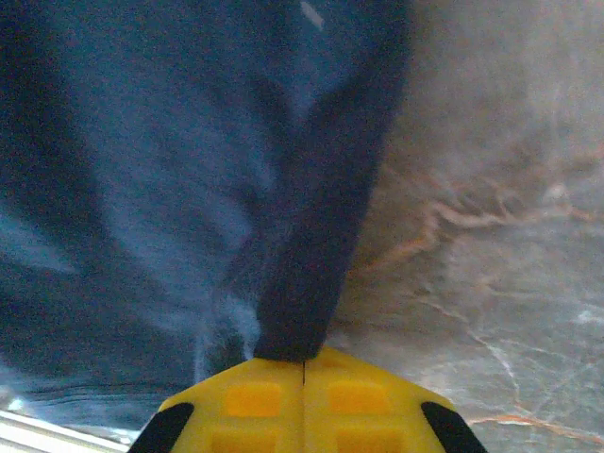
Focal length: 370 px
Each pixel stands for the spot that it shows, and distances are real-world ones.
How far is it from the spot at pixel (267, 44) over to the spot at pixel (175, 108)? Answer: The distance is about 26mm.
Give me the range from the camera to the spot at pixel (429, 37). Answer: Approximately 60mm.
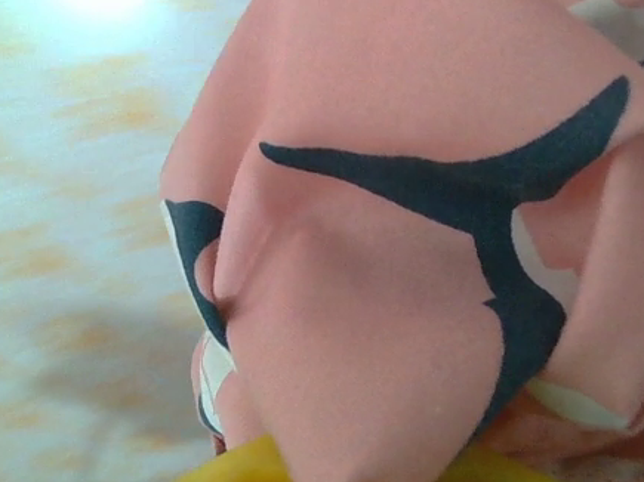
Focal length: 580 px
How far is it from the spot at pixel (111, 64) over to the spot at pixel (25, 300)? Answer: The distance is about 212mm.
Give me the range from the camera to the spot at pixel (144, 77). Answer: Approximately 303mm.
